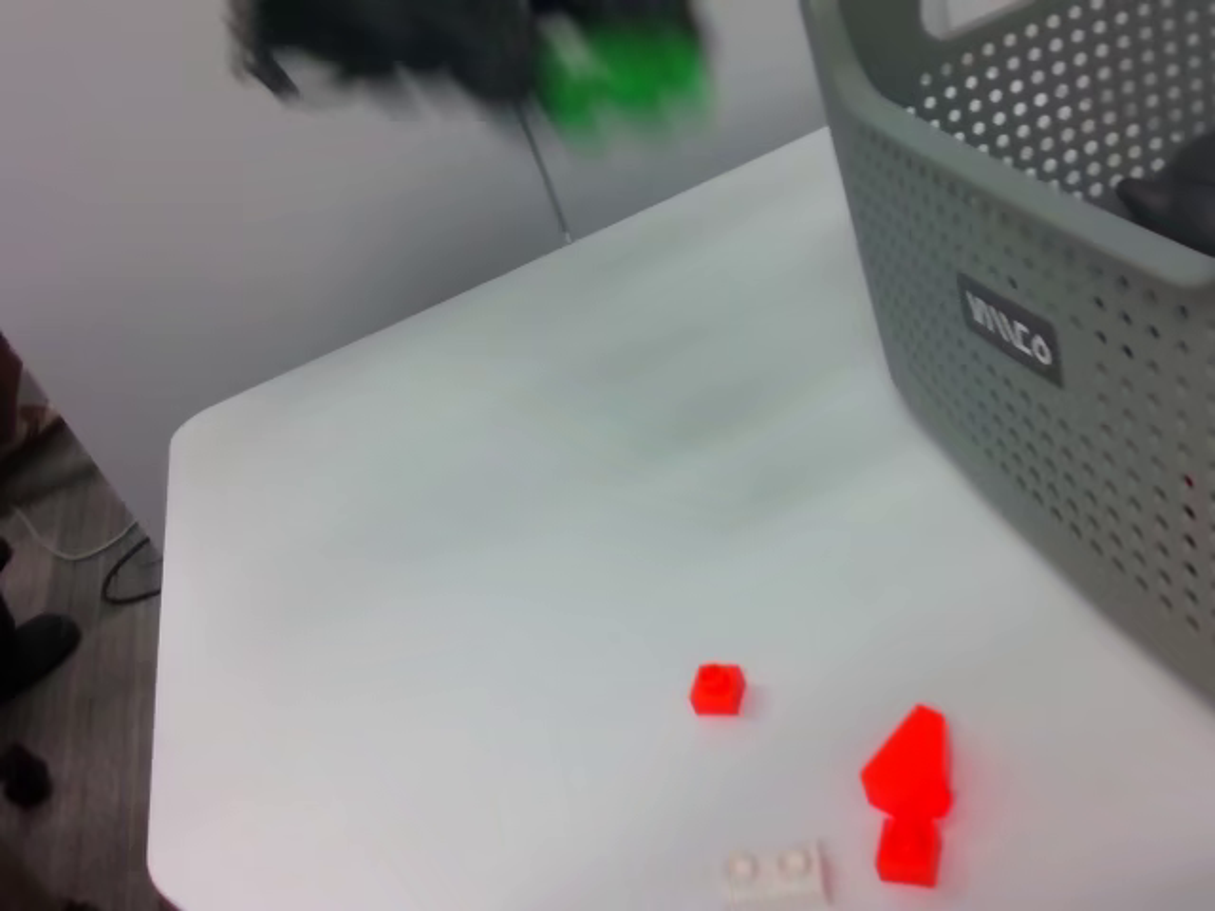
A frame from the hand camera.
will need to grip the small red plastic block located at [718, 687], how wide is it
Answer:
1.8 centimeters
